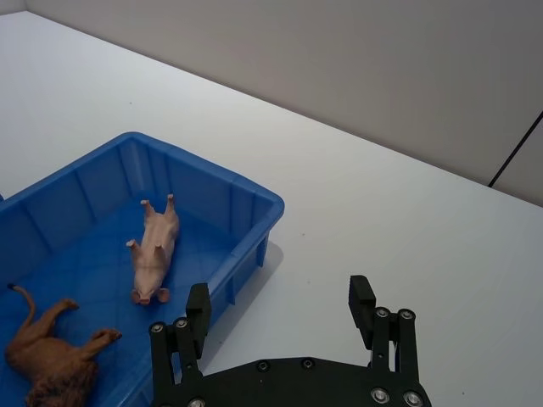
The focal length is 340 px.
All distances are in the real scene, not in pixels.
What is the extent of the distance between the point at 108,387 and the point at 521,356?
323 mm

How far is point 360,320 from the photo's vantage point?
0.15 metres

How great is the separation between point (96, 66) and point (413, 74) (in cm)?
51.2

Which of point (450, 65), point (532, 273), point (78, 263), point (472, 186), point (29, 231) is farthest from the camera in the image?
point (472, 186)

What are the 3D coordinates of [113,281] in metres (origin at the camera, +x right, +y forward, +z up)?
(-0.133, 0.285, -0.067)

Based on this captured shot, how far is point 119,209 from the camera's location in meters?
0.34

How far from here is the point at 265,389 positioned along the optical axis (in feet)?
0.34

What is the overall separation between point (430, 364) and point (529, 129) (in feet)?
0.98

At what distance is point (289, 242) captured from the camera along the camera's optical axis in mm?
340

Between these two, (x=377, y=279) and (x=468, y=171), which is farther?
(x=468, y=171)

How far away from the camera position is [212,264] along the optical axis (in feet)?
1.00

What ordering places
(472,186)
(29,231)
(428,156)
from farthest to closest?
1. (428,156)
2. (472,186)
3. (29,231)

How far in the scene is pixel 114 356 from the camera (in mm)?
244

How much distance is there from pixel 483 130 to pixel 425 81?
0.09 metres

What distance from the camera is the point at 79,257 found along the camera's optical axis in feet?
0.98

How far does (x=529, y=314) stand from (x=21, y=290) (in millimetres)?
428

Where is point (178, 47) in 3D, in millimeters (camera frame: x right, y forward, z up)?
(-159, 586, 276)

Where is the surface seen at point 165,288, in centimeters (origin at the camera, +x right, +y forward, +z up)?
(-8.6, 27.5, -7.0)

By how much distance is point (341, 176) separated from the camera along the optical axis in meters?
0.42

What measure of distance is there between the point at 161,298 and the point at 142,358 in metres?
0.10

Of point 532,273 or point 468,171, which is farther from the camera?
point 468,171

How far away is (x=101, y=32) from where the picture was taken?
66.2 cm

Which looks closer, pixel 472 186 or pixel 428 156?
pixel 472 186
